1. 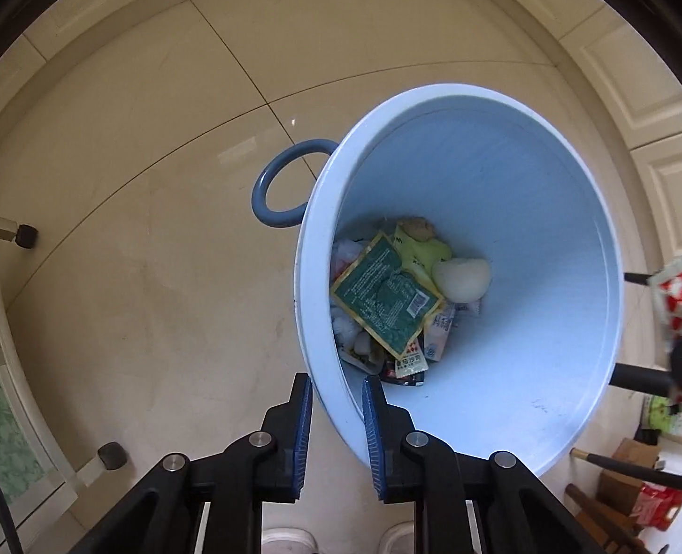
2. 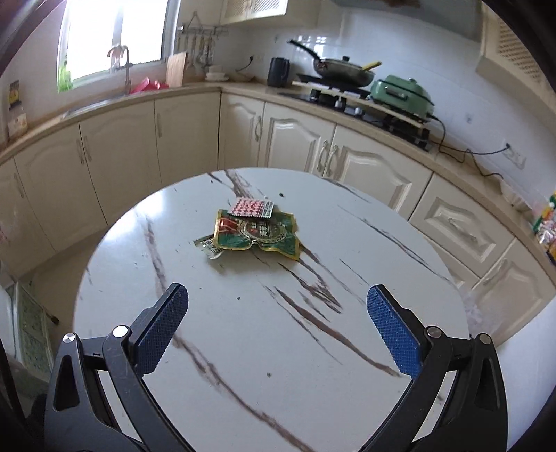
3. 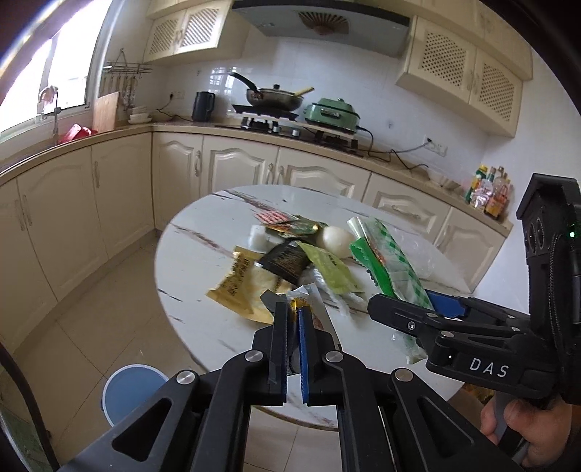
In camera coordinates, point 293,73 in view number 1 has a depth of 357mm.
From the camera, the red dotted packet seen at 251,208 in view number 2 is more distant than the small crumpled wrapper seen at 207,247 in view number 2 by 68mm.
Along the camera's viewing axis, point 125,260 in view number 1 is 280mm out.
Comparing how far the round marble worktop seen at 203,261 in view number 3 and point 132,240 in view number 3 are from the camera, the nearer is the round marble worktop seen at 203,261 in view number 3.
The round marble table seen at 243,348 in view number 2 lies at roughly 175mm from the camera.
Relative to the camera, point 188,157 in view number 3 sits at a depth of 1053mm.
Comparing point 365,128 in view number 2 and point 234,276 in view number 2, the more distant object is point 365,128 in view number 2.
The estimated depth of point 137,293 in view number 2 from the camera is 193mm.
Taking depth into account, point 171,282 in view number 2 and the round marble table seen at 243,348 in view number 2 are 109mm apart.
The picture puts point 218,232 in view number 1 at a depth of 303mm.
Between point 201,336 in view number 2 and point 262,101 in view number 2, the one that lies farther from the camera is point 262,101 in view number 2.
